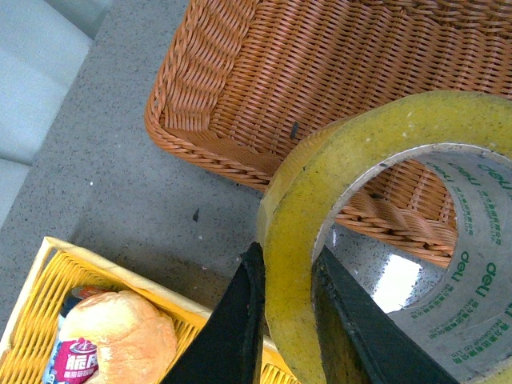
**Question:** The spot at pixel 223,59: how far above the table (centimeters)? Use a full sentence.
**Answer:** The spot at pixel 223,59 is 2.4cm above the table.

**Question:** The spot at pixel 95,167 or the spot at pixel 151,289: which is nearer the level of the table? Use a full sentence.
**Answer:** The one that's lower is the spot at pixel 95,167.

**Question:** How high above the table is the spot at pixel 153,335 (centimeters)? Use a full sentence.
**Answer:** The spot at pixel 153,335 is 5.0cm above the table.

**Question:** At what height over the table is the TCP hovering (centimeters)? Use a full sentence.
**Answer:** The tool tip's height over the table is 19.0cm.

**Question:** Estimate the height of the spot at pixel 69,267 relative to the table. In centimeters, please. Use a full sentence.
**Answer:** Relative to the table, the height of the spot at pixel 69,267 is 4.3cm.

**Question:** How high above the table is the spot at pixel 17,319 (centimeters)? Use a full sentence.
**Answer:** The spot at pixel 17,319 is 6.0cm above the table.

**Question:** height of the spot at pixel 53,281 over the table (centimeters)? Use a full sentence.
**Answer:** Measured up from the table, the spot at pixel 53,281 is at 4.8cm.

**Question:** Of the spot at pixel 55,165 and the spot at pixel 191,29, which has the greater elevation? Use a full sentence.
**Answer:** Of the spot at pixel 55,165 and the spot at pixel 191,29, the spot at pixel 191,29 is higher.

